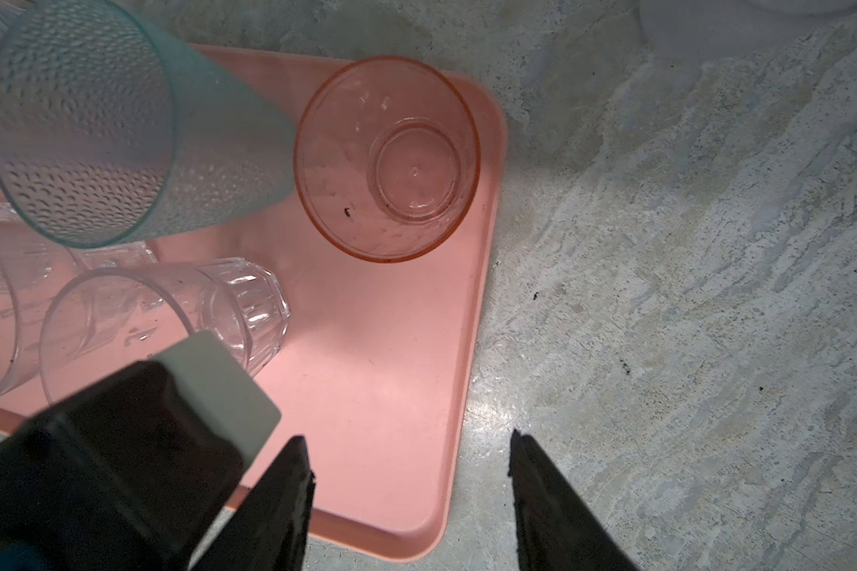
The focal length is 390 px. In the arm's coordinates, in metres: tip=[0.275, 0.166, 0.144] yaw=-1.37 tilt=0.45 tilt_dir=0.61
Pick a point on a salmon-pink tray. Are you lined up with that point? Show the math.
Salmon-pink tray: pixel (366, 377)
Where the gripper would land: (447, 313)
Gap right in the picture: about -0.049 m
Gap up in the picture: about -0.040 m
Picture right, in the arm's axes = (cos(yaw), sin(yaw)) = (cos(-1.37), sin(-1.37)) = (0.199, -0.980)
Picture up, in the arm's axes = (-sin(yaw), cos(yaw)) = (0.980, 0.199)
Move = gap right * picture right + gap up * picture up = -0.049 * (0.199, -0.980) + (-0.040) * (0.980, 0.199) = (-0.049, 0.040) m
New position = tip + move = (0.275, 0.166) + (-0.049, 0.040) = (0.226, 0.206) m
Length of the move = sqrt((-0.049)^2 + 0.040^2) = 0.063 m
Lined up (within 0.02 m)? 0.063 >= 0.02, so no
